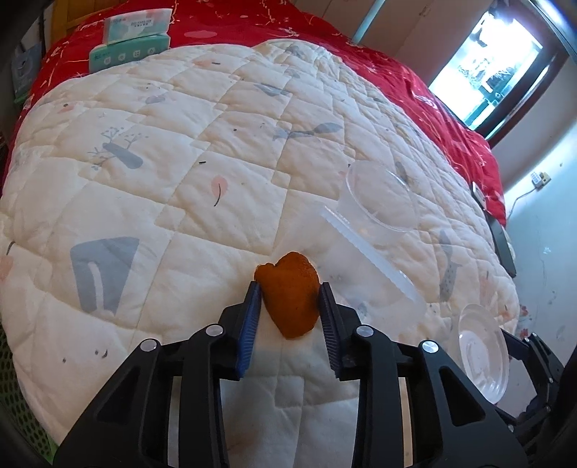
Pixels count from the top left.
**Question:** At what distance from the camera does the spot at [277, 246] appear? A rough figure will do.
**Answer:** 15 cm

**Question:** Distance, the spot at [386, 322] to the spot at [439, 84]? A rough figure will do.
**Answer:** 230 cm

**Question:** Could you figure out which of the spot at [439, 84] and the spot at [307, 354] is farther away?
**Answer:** the spot at [439, 84]

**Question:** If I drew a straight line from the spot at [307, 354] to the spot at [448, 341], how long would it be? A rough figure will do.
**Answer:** 14 cm

